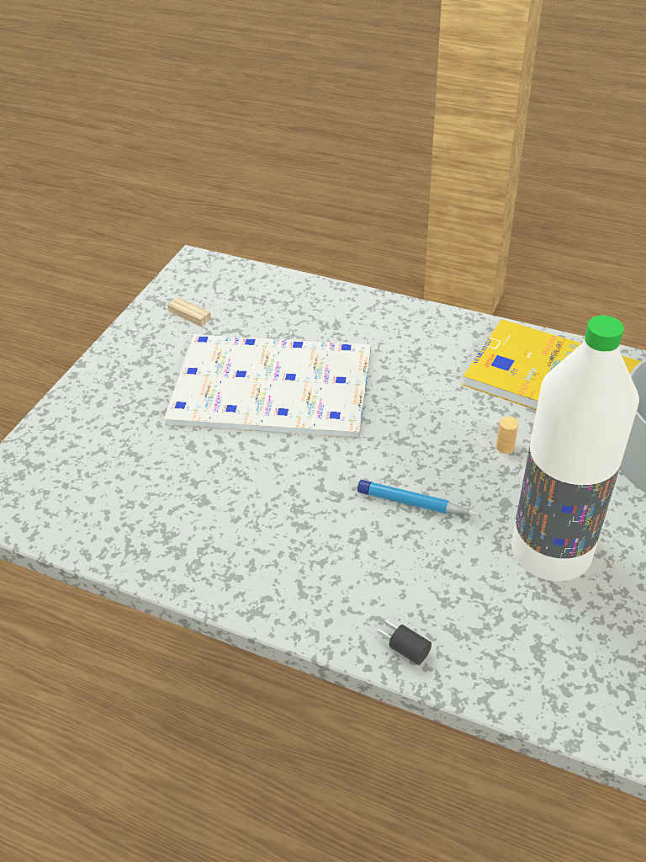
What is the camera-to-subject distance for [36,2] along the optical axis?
4644mm

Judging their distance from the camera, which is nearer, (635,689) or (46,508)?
(635,689)

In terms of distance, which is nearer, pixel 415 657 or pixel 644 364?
pixel 415 657

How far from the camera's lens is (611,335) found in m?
0.769

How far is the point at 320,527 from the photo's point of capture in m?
1.029

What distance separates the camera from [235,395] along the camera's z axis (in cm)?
117.3

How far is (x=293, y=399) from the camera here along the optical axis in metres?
1.164

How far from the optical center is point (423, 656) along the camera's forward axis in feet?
2.942

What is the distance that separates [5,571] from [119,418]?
1.108m

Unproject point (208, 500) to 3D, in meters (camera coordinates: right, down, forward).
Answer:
(-0.135, 0.081, 1.063)

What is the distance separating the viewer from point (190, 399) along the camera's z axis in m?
1.170

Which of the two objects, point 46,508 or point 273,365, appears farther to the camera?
point 273,365

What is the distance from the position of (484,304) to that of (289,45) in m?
2.152

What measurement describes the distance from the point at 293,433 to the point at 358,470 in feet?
0.336

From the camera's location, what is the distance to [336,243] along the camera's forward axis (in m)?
3.016

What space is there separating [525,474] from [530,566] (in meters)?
0.115

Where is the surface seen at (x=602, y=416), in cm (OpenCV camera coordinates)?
(24.7, -1.3, 80.0)
